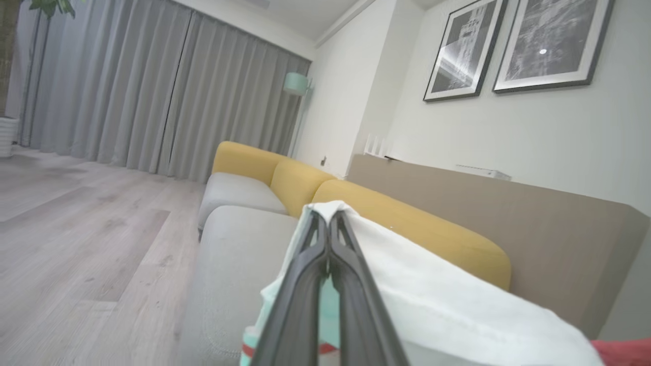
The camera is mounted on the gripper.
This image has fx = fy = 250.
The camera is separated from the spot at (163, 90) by 290 cm.
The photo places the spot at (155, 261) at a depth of 129 cm.
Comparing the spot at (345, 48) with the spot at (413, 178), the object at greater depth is the spot at (345, 48).
